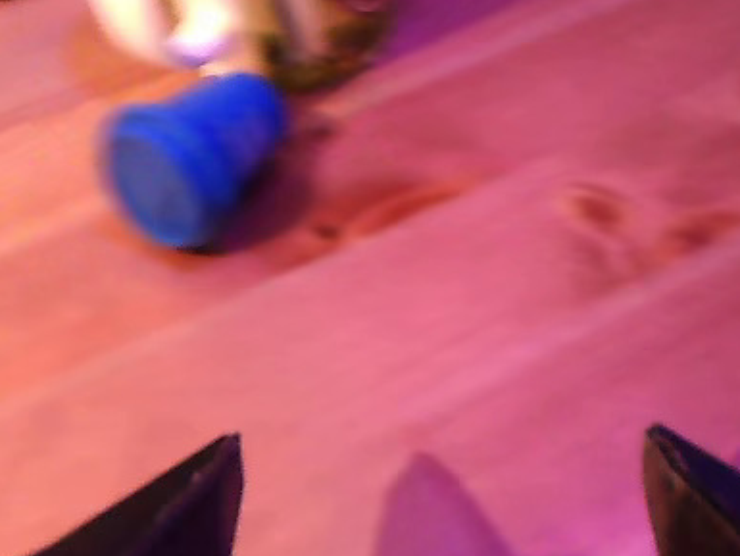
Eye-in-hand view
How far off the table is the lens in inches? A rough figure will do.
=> 6
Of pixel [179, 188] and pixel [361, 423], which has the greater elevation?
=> pixel [179, 188]
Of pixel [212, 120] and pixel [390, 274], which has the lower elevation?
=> pixel [390, 274]
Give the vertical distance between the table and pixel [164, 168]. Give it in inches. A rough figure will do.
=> 1
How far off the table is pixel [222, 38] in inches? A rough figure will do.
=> 1
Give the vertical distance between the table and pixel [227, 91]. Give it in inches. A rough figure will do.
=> 1
